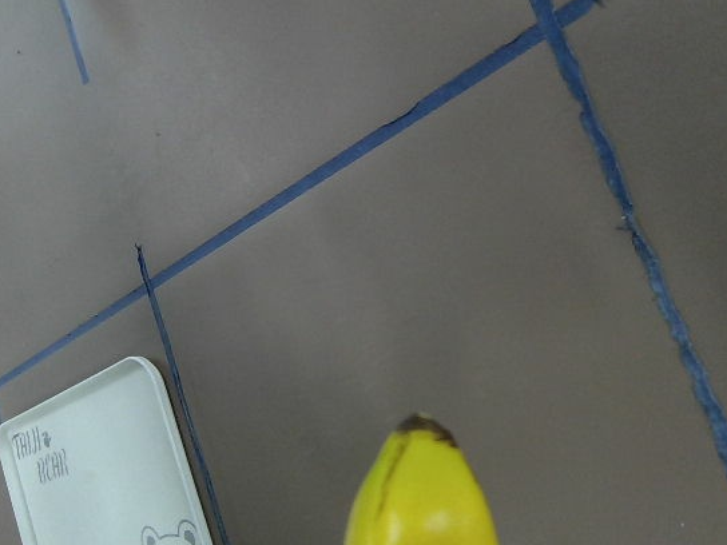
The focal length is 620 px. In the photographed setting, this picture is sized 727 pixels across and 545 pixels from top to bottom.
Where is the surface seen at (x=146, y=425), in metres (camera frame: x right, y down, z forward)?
(-0.204, 0.144, 0.578)

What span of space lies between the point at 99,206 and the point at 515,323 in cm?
43.0

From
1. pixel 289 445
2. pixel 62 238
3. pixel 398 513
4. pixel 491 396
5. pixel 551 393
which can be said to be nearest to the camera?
pixel 398 513

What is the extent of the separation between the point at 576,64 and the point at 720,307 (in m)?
0.137

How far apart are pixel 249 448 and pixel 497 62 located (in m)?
0.343

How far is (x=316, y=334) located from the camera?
43.9 cm

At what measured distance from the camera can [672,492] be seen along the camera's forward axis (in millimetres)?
305

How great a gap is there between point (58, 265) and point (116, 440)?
197mm

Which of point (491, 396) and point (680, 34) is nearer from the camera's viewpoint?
point (680, 34)

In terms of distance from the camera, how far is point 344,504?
438 millimetres

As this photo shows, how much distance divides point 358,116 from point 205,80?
0.157 metres

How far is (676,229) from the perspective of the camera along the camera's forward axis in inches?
11.53

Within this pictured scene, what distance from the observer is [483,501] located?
135mm

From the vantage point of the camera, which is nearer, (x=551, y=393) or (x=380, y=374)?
(x=551, y=393)

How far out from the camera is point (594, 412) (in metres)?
0.325

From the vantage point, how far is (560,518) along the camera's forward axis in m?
0.341

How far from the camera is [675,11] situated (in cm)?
28.5

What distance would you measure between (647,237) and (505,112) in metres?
0.099

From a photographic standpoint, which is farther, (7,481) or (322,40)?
(7,481)

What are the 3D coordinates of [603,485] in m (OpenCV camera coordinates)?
(0.126, 0.112, 0.325)

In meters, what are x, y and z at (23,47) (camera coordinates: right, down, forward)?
(-0.362, -0.240, 0.653)

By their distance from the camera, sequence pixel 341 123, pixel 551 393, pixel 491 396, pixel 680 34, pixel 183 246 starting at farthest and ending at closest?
pixel 183 246 > pixel 341 123 > pixel 491 396 > pixel 551 393 > pixel 680 34

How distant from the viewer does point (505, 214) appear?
344 millimetres
